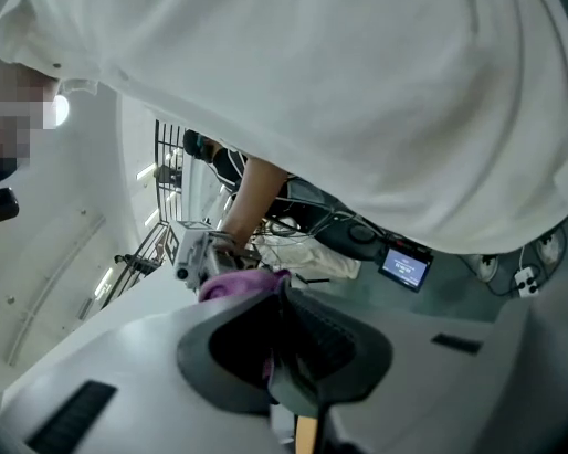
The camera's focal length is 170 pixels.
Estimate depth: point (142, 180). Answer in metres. 4.708 m
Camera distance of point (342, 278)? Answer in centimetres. 146.5 cm
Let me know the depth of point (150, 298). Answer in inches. 73.1 in
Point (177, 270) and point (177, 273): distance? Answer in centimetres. 0.5 cm
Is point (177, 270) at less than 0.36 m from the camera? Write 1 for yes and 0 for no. 1
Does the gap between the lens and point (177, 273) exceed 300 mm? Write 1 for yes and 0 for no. 0
